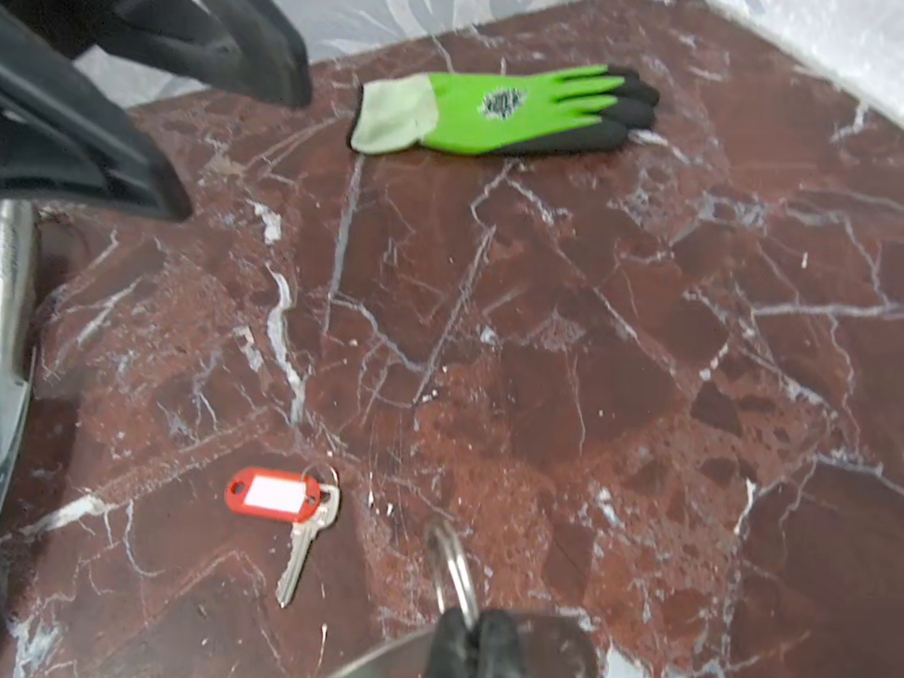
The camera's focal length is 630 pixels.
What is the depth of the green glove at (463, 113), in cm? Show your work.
Actual size ≈ 23.8 cm
Opposite edges: (357, 118), (655, 106)
Size in pixels = √((655 - 357)² + (118 - 106)²) = 298 px
Distance from the camera = focal length × actual size / size in pixels = 630 × 23.8 / 298 = 50.3 cm
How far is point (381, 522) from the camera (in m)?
0.294
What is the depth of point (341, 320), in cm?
38.2
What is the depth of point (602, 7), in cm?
65.0
